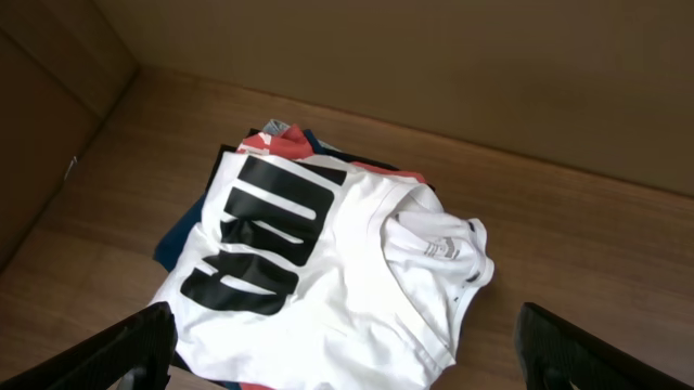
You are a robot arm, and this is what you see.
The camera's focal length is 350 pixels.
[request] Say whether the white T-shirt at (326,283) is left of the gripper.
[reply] Yep.
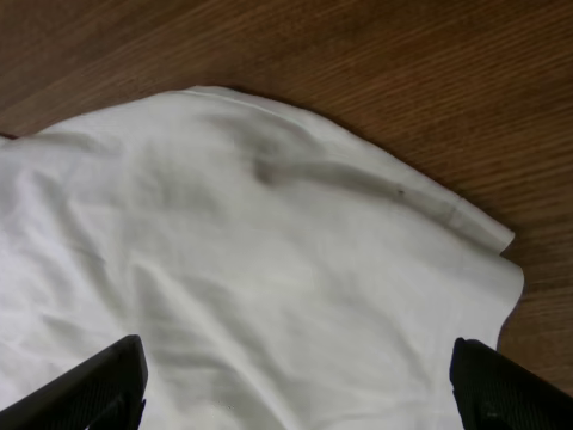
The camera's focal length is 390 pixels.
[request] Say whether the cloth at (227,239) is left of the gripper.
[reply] Yep.
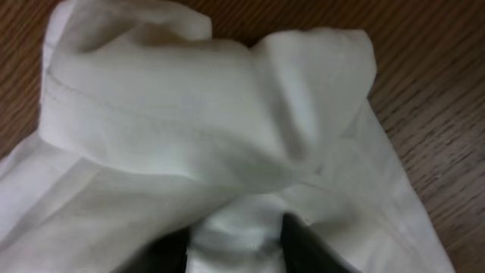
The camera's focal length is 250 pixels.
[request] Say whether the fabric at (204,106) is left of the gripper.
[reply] Yep.
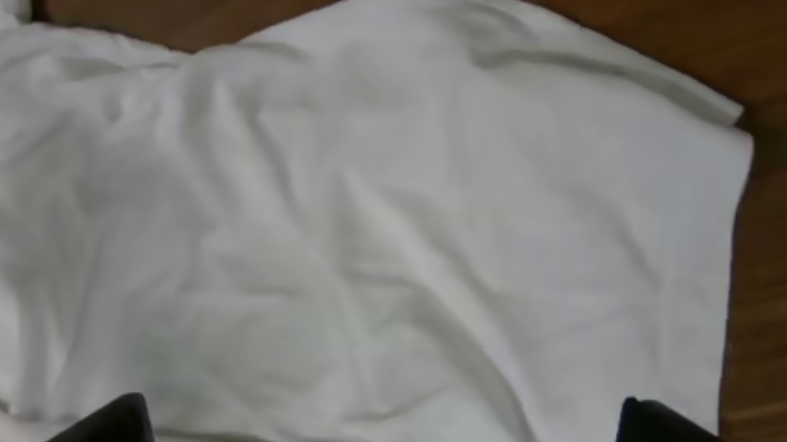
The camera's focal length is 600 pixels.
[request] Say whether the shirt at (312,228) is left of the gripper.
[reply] Yep.
